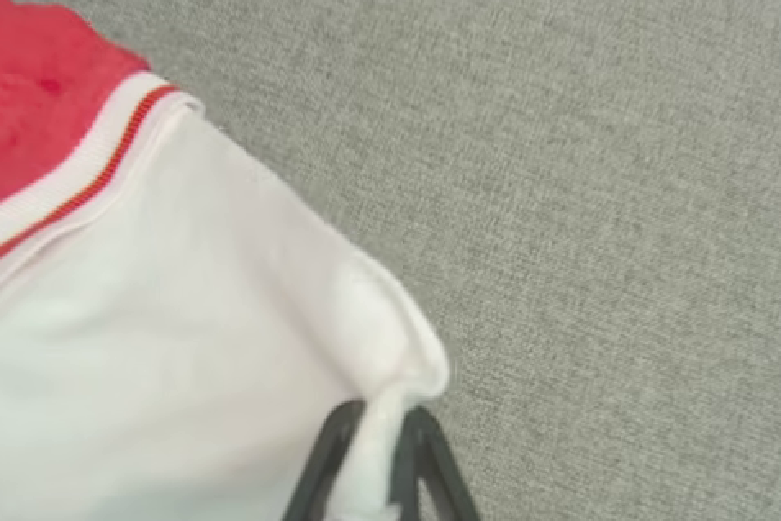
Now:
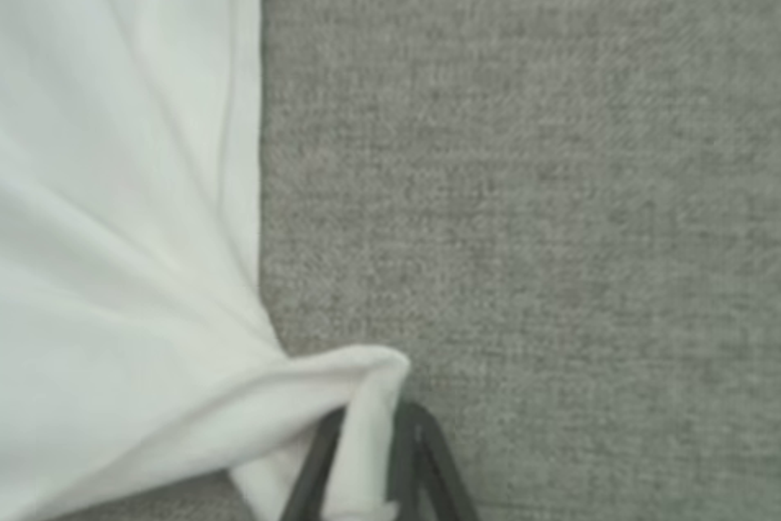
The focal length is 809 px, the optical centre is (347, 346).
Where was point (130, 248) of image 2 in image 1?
out of view
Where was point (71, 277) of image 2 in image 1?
out of view
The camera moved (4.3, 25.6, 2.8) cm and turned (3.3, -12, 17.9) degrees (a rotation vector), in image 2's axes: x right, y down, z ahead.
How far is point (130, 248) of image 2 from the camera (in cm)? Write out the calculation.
Same point in image 1: out of view, so can't triangulate
Estimated depth ≈ 12.7 cm
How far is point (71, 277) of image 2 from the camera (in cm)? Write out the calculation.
Same point in image 1: out of view, so can't triangulate
Estimated depth ≈ 13.0 cm
